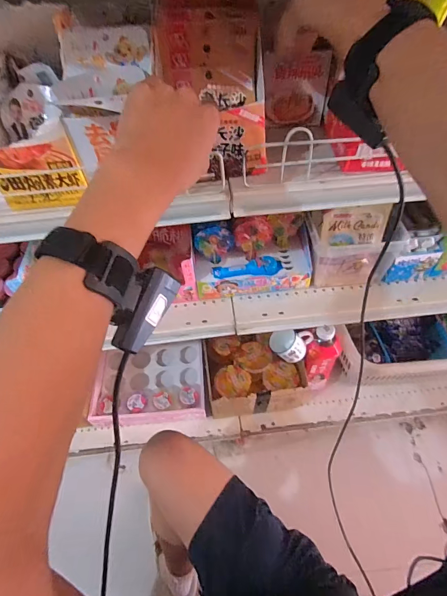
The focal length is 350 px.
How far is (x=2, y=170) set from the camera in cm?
37.0

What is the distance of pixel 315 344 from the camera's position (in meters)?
0.824

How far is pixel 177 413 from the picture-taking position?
3.084ft

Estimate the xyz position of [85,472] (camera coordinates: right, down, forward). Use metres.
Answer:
(-0.405, 0.512, 1.017)

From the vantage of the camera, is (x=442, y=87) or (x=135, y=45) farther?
(x=135, y=45)

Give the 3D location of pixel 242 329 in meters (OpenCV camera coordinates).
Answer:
(0.035, 0.060, 0.651)

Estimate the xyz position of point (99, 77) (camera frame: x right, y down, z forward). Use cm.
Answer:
(-12.5, -22.2, 35.1)

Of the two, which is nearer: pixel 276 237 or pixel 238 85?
pixel 238 85

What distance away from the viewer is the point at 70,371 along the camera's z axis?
21.3cm

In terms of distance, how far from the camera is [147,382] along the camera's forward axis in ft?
3.357

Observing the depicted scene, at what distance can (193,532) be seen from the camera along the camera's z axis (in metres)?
0.595

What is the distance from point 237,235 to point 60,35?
35.1 centimetres

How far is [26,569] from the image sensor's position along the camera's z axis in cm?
17.3

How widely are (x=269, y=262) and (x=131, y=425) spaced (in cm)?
61.1

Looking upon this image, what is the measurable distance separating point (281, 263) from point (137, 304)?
42.2 centimetres

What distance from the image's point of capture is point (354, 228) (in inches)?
23.70

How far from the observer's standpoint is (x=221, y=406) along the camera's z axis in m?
0.835

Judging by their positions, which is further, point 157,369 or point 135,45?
point 157,369

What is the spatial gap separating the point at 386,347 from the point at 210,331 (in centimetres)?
62.7

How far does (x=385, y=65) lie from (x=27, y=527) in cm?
37.0

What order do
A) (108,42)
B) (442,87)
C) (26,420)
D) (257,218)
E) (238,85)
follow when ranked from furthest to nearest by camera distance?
(257,218), (238,85), (108,42), (442,87), (26,420)

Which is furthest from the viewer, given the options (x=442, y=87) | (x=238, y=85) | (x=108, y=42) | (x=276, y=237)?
(x=276, y=237)

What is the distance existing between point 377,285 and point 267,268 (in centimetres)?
22.4
